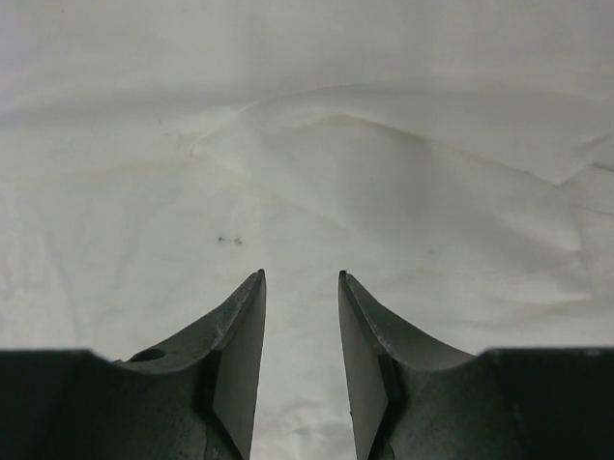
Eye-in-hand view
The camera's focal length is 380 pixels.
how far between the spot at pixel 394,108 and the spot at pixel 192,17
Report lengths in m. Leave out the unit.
0.130
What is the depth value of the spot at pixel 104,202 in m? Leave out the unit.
0.268
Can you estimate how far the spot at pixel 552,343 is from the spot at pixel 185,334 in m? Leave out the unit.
0.205
